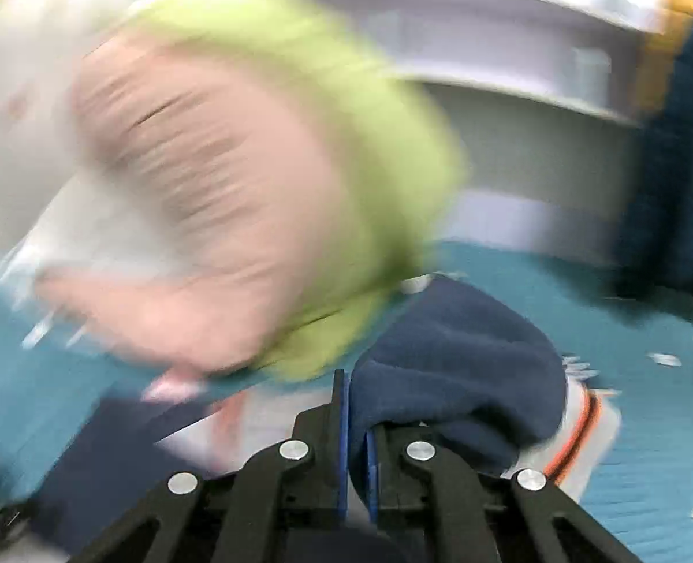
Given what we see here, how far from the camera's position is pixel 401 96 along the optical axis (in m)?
0.519

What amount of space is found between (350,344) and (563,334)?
387mm

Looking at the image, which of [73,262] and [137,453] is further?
[73,262]

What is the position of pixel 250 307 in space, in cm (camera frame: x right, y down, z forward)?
(-9.7, 2.6, 35.2)

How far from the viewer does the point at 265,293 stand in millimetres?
352

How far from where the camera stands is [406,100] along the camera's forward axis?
0.525 metres

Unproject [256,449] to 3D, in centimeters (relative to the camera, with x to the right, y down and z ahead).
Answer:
(-9.4, 17.4, 33.2)

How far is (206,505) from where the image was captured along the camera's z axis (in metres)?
0.062

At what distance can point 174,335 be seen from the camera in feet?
1.234

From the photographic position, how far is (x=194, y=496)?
6.0 centimetres

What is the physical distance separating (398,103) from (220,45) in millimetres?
276

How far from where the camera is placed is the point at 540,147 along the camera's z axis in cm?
72.2

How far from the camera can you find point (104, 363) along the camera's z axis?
16.71 inches

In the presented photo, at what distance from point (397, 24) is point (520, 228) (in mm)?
580

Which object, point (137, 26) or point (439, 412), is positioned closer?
point (439, 412)

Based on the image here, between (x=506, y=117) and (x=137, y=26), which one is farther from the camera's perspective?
(x=506, y=117)

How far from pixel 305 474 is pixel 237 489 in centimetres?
1.7
